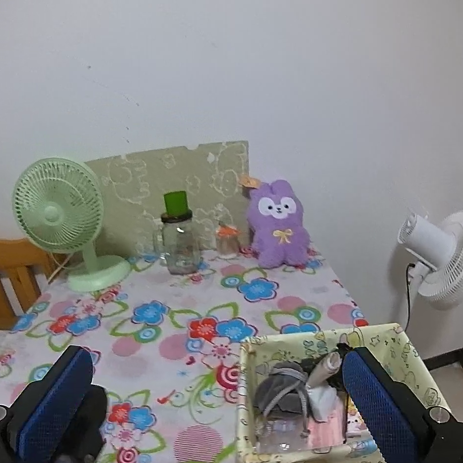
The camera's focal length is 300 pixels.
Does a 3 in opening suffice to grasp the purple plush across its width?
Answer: no
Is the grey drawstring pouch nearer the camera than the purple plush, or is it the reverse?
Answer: the grey drawstring pouch
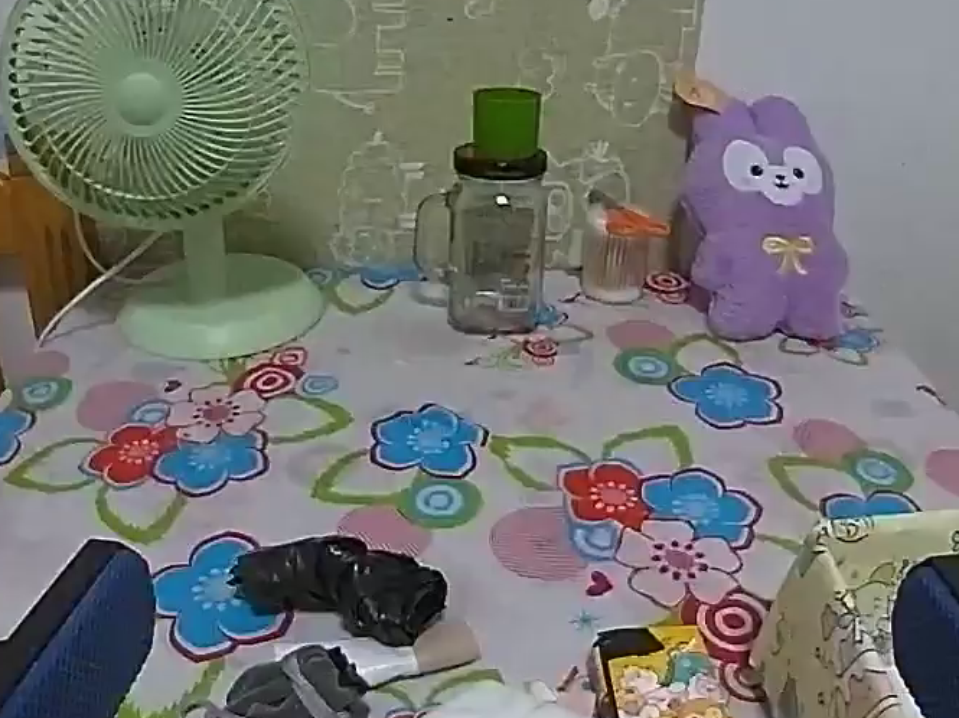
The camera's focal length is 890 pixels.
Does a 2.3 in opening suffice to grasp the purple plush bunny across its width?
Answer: no
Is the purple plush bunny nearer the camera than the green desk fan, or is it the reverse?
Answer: the green desk fan
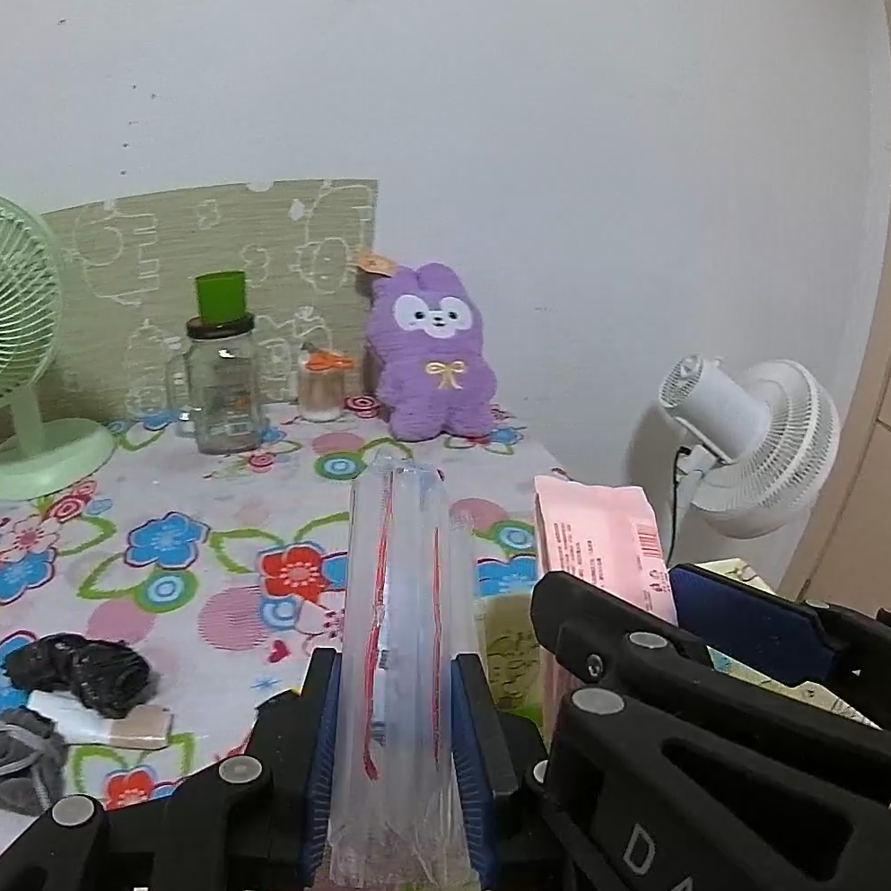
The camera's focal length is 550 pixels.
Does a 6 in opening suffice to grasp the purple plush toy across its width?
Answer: yes
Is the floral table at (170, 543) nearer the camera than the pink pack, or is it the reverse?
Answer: the pink pack
